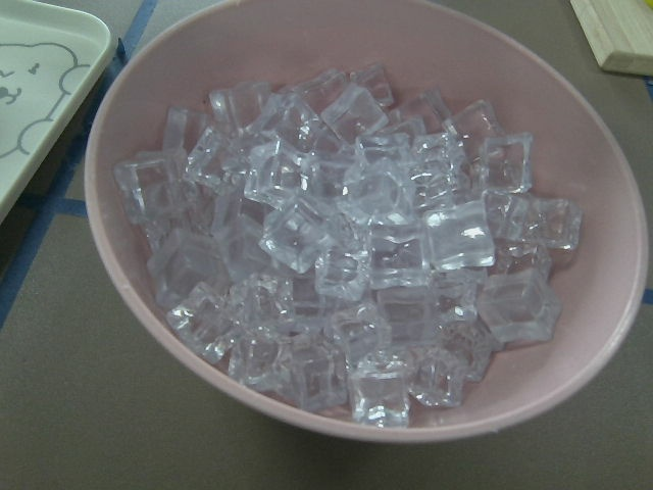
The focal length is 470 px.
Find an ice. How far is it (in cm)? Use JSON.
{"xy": [520, 308], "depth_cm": 18.7}
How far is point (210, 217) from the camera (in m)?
0.192
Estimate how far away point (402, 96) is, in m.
0.252
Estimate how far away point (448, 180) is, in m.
0.212
